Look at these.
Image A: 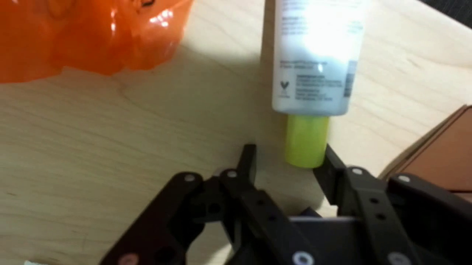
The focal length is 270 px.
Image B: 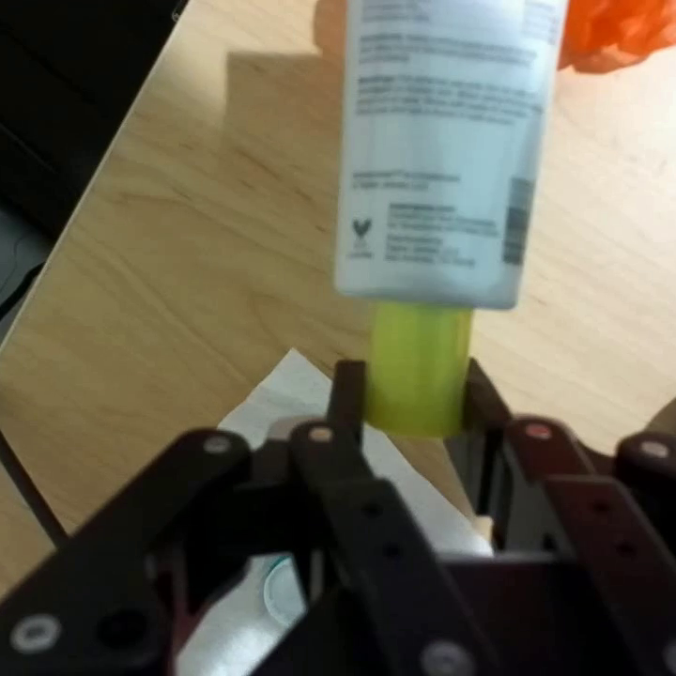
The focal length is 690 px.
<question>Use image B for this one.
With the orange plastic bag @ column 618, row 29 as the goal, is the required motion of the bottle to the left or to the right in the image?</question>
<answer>right</answer>
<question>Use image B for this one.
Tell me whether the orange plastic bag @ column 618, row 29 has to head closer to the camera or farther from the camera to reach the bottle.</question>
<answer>closer</answer>
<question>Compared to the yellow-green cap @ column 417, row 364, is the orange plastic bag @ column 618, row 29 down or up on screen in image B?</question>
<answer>up</answer>
